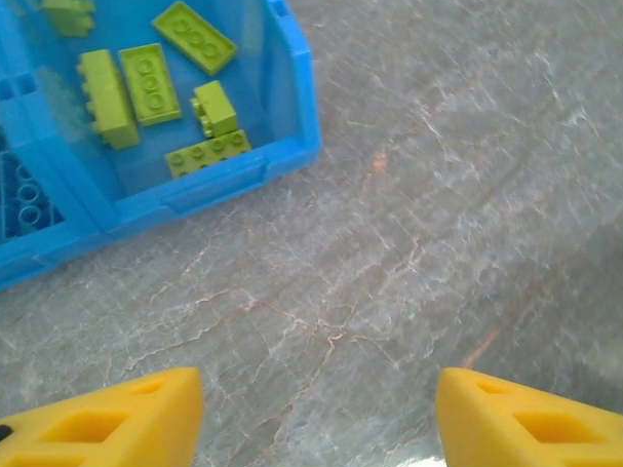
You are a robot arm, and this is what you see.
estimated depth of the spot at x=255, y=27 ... 0.270 metres
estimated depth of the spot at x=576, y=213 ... 0.359 metres
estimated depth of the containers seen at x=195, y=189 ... 0.262 metres
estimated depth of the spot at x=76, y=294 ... 0.289 metres
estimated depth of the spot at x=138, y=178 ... 0.310 metres
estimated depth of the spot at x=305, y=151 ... 0.278 metres
